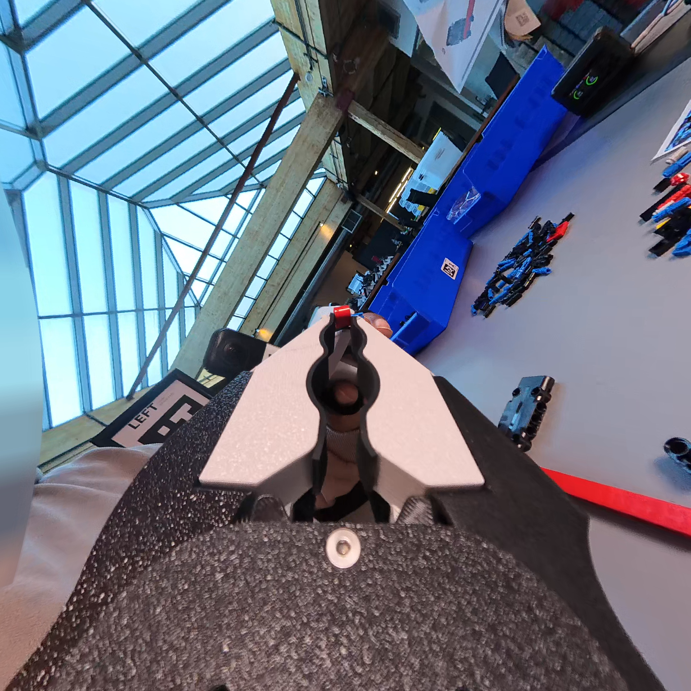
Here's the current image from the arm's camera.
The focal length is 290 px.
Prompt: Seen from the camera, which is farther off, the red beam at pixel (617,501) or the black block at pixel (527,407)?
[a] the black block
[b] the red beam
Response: [a] the black block

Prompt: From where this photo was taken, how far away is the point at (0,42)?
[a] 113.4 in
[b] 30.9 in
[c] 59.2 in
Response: [a] 113.4 in

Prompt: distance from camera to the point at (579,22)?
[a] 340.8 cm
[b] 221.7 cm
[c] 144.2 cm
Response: [a] 340.8 cm

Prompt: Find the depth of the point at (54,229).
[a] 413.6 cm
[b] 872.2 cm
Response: [a] 413.6 cm

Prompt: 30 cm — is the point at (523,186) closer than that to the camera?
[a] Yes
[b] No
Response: [b] No

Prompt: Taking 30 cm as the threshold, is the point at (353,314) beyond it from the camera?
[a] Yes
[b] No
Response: [b] No

